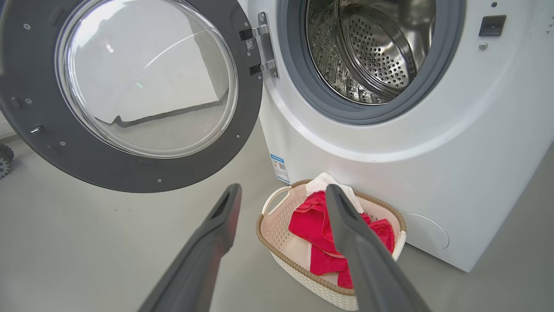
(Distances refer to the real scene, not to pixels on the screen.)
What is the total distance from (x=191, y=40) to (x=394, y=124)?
404mm

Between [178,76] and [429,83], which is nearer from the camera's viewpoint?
[429,83]

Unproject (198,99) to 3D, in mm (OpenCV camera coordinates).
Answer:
(-161, -151, 437)

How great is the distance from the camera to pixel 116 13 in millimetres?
315

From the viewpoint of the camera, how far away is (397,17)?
1.915 feet

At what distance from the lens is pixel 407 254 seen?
0.50 meters

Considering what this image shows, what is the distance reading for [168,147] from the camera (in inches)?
17.15

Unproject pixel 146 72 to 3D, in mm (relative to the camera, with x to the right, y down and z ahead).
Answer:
(-229, -177, 367)

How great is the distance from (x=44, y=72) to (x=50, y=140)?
0.10 metres

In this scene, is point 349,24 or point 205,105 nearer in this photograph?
point 205,105

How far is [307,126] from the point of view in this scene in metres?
0.55

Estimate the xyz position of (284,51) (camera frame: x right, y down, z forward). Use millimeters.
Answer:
(16, -270, 470)

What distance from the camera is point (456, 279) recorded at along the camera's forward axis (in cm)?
43.5

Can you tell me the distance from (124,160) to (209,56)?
0.26 metres

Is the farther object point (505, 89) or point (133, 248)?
point (133, 248)

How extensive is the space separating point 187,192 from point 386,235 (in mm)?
766

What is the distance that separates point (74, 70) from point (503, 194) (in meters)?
0.67

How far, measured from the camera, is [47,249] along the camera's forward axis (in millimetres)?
823

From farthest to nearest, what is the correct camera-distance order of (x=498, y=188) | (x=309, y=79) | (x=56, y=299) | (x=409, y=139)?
(x=56, y=299) → (x=309, y=79) → (x=409, y=139) → (x=498, y=188)

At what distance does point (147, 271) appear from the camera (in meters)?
0.65

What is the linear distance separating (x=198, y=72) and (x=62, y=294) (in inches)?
32.15

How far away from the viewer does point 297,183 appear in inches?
22.71

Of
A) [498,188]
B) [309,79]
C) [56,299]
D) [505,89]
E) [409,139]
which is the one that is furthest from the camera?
[56,299]
